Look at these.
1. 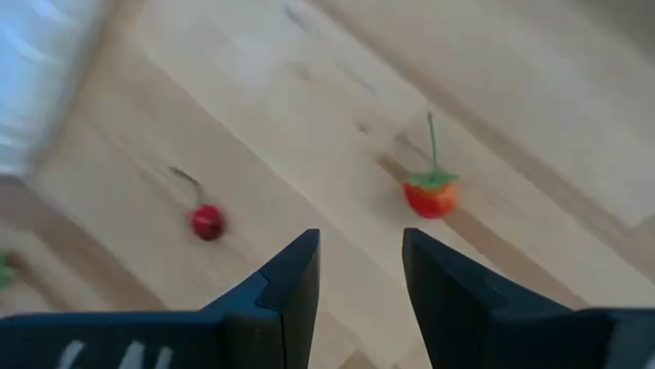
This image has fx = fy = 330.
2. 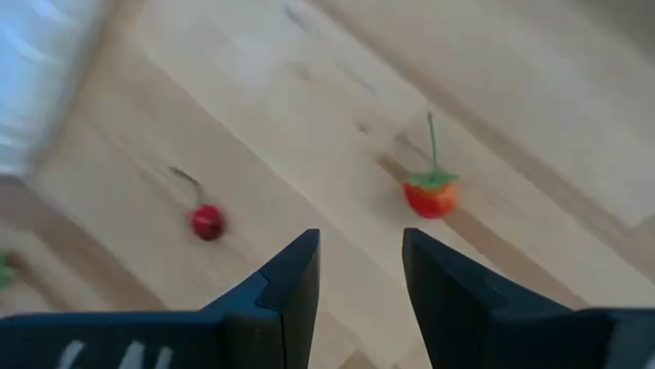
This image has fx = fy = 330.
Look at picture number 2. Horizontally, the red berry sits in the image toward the left.
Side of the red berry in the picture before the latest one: left.
